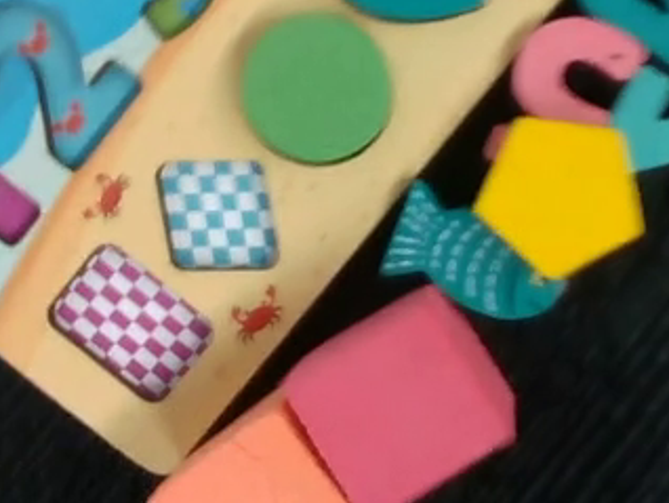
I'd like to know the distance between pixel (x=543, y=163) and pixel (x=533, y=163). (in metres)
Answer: 0.002 m.
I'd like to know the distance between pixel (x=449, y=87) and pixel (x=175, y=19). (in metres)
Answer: 0.066 m.
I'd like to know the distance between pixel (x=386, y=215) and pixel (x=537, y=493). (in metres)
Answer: 0.073 m.
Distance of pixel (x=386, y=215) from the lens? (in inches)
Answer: 11.6 in.
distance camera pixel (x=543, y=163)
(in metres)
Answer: 0.270 m.
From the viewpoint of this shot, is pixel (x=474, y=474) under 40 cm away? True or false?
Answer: True.
